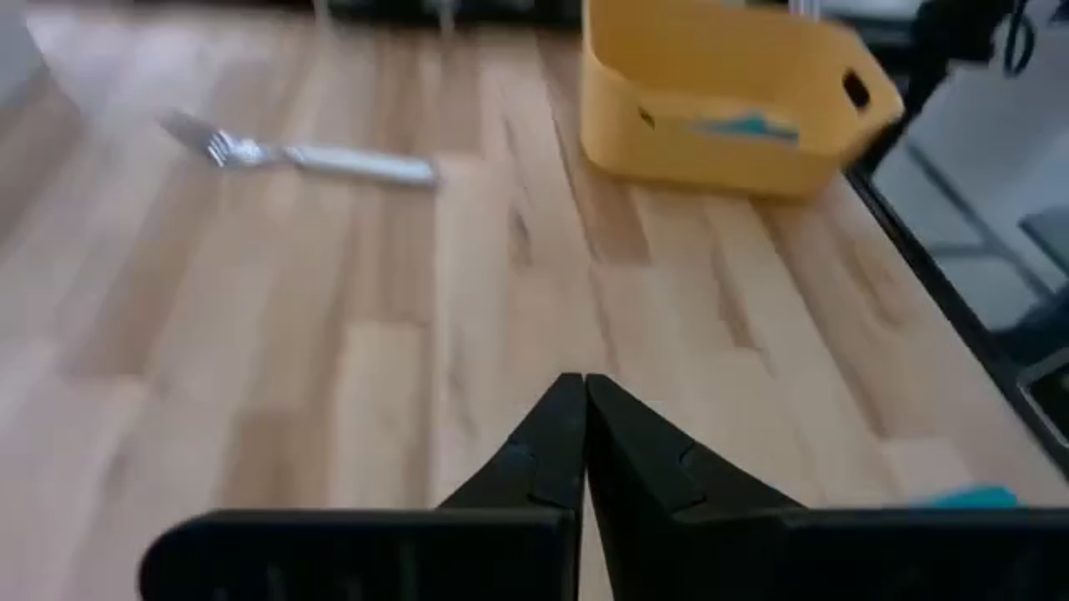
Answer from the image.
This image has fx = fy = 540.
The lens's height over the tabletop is 23.3 cm.
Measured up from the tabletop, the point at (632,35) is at 4.9 cm.
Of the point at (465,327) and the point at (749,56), the point at (465,327) is lower.
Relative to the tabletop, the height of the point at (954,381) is 0.0 cm.
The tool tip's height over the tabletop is 13.8 cm.
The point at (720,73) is 3.0 cm above the tabletop.
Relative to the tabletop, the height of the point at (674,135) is 4.7 cm.
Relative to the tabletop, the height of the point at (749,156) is 3.8 cm.
